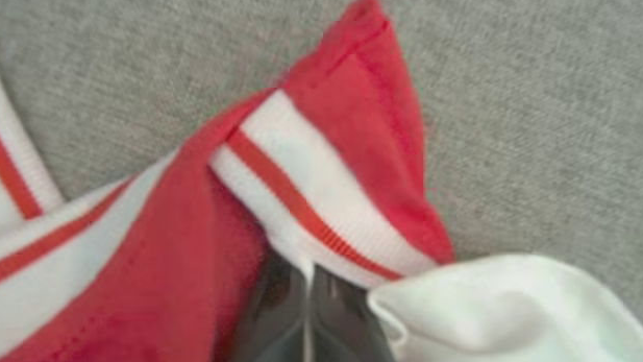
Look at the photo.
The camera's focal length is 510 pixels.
How far away from the viewer does the spot at pixel x=413, y=242 sit in m? Tell me briefly.
Close to 0.097 m.
Which of the spot at pixel x=229, y=291 and the spot at pixel x=584, y=124 is at the front, depth-wise? Answer in a sentence.
That would be the spot at pixel x=229, y=291.
How far does the spot at pixel x=238, y=17 lie from the point of view of this shot in m? Tell me briefly.
0.100 m, roughly.
Estimate how far from the lens the spot at pixel x=40, y=6 is. In m, please. Tell me briefly.
Depth: 0.094 m.
At what distance from the camera does the spot at pixel x=253, y=137 appear in m? Tell me briefly.
Close to 0.089 m.
Measure the straight-line distance from the spot at pixel x=40, y=6 to the spot at pixel x=238, y=17. In m, please. Tell me briefly.
Best guess: 0.037 m.
